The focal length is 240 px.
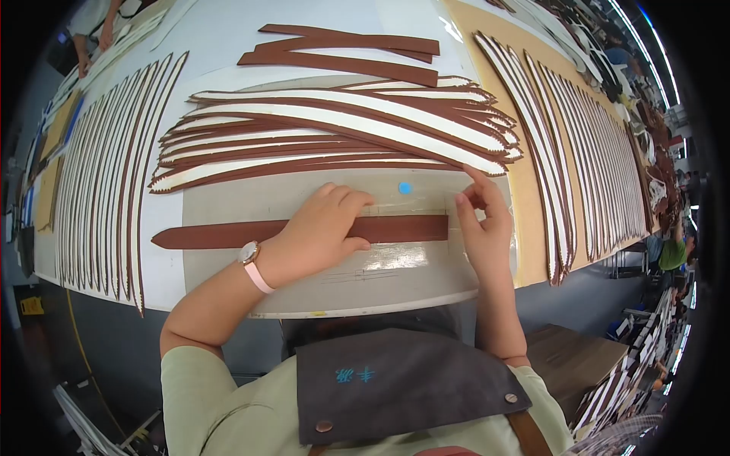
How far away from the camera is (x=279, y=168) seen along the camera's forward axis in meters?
0.298

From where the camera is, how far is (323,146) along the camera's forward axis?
11.61 inches

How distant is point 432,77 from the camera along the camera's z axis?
0.324m

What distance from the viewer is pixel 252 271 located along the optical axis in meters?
0.225

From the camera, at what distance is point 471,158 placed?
12.41 inches

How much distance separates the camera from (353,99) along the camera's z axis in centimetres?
27.8

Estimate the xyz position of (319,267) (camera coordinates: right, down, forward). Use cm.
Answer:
(-4.4, 3.7, 25.5)

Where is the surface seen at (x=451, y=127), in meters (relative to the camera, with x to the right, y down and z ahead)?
(0.133, -0.152, 0.292)

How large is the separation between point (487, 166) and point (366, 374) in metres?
0.341

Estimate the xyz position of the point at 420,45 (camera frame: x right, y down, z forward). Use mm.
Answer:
(119, -363, 332)

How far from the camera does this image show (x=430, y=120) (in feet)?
0.942

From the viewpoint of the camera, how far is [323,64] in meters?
0.318

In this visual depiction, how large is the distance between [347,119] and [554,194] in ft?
1.371

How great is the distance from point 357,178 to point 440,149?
0.128 meters

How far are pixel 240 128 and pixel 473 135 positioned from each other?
1.089ft

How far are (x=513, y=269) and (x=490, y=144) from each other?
0.212 metres

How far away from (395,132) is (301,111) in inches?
5.04

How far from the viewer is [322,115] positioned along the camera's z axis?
273mm
